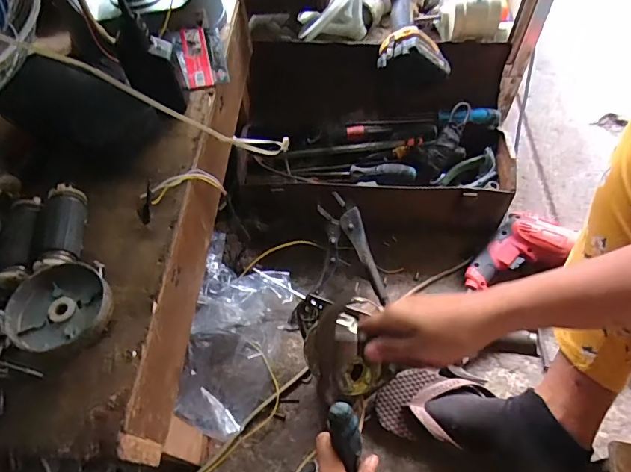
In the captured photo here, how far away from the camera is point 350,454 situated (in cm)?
45.3

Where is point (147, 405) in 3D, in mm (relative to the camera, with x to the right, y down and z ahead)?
(-146, 148, 389)

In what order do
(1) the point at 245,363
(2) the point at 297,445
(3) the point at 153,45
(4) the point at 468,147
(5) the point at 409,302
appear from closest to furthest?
(5) the point at 409,302 → (3) the point at 153,45 → (2) the point at 297,445 → (1) the point at 245,363 → (4) the point at 468,147

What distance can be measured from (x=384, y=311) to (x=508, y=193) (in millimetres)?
412

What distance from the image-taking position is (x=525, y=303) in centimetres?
35.2

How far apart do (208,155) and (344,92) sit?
1.057 feet

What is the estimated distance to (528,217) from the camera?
0.75 metres

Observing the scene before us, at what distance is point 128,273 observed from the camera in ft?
1.40

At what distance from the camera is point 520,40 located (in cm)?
75.3

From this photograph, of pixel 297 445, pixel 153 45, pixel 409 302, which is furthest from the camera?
pixel 297 445

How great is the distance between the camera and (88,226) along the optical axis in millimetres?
456

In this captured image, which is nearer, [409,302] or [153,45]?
[409,302]

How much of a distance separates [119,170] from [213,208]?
0.12 meters

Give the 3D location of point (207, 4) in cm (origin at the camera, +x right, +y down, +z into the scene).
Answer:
(-14.3, -30.8, 59.2)

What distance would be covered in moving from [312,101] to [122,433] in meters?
0.66

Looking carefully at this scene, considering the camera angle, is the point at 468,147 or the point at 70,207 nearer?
the point at 70,207

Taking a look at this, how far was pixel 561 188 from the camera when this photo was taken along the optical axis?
34.18 inches

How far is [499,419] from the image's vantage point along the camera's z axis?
1.808 feet

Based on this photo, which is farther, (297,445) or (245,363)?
(245,363)

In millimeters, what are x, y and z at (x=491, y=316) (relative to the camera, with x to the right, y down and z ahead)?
(142, 65, 359)

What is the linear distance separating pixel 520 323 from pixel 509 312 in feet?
0.04

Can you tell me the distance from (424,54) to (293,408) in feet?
1.93

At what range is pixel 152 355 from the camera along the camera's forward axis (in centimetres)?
40.3
